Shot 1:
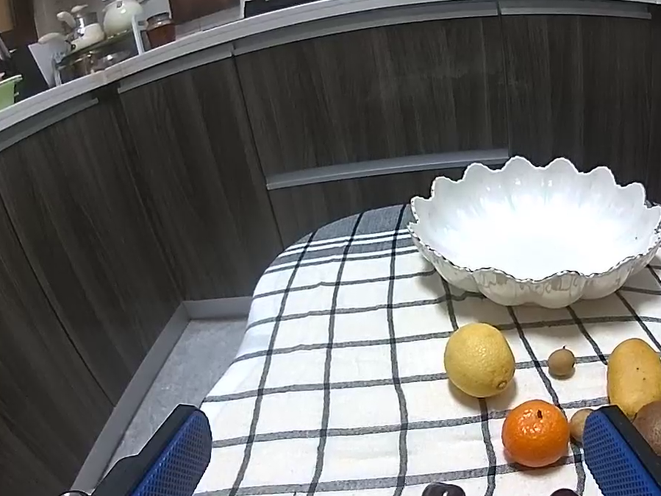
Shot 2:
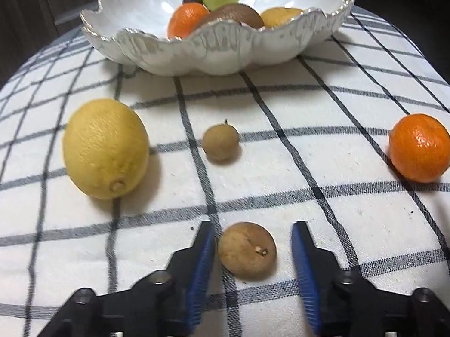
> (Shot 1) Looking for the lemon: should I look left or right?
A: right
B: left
A: right
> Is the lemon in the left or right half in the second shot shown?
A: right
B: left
B: left
